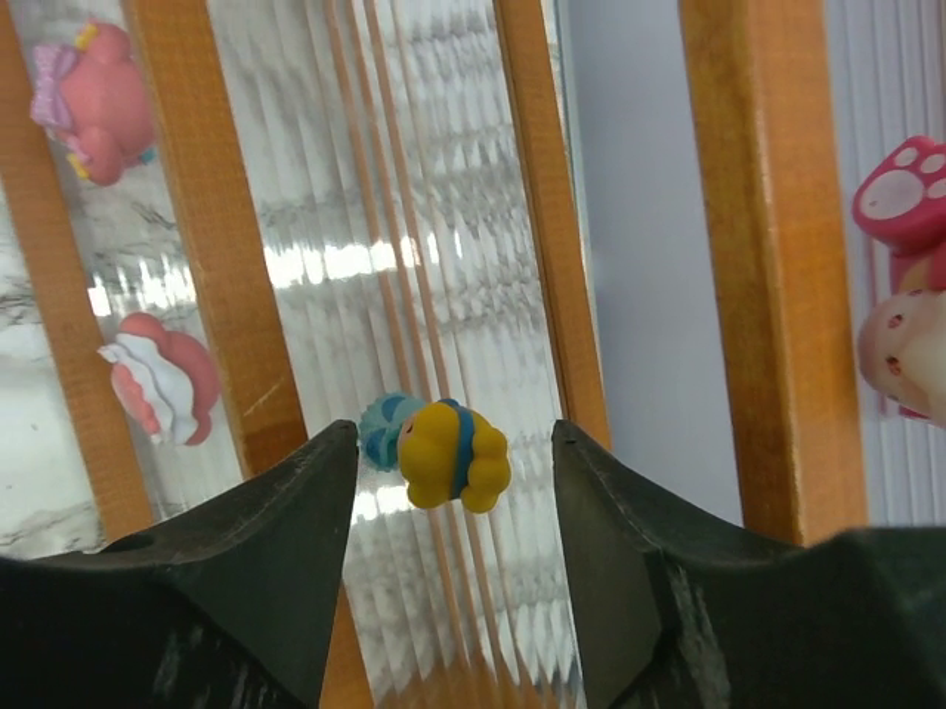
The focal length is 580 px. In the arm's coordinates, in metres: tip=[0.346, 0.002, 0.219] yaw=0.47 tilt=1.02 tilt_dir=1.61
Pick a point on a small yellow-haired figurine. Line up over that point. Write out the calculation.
Small yellow-haired figurine: pixel (451, 457)
Where the gripper would land: (453, 434)
Gap right in the picture ≈ 0.002 m
Gap up in the picture ≈ -0.007 m
Picture right, in the arm's axes = (cos(yaw), sin(yaw)) = (cos(0.47), sin(0.47)) = (0.892, 0.453)
Picture up, in the arm's axes = (-sin(yaw), cos(yaw)) = (-0.453, 0.892)
Move = gap right * picture right + gap up * picture up = 0.002 * (0.892, 0.453) + (-0.007) * (-0.453, 0.892) = (0.005, -0.005) m
New position = tip + move = (0.346, 0.002) + (0.005, -0.005) = (0.351, -0.003) m
Length of the move = sqrt(0.005^2 + (-0.005)^2) = 0.007 m
Lined up before moving (within 0.02 m)? 0.007 < 0.02, so yes
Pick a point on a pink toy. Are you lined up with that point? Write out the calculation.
Pink toy: pixel (90, 99)
Where the gripper would land: (453, 434)
Gap right in the picture ≈ -0.079 m
Gap up in the picture ≈ 0.119 m
Picture right, in the arm's axes = (cos(yaw), sin(yaw)) = (cos(0.47), sin(0.47)) = (0.892, 0.453)
Picture up, in the arm's axes = (-sin(yaw), cos(yaw)) = (-0.453, 0.892)
Move = gap right * picture right + gap up * picture up = -0.079 * (0.892, 0.453) + 0.119 * (-0.453, 0.892) = (-0.124, 0.070) m
New position = tip + move = (0.346, 0.002) + (-0.124, 0.070) = (0.222, 0.072) m
Length of the move = sqrt((-0.124)^2 + 0.070^2) = 0.142 m
Lined up (within 0.02 m)? 0.142 >= 0.02, so no
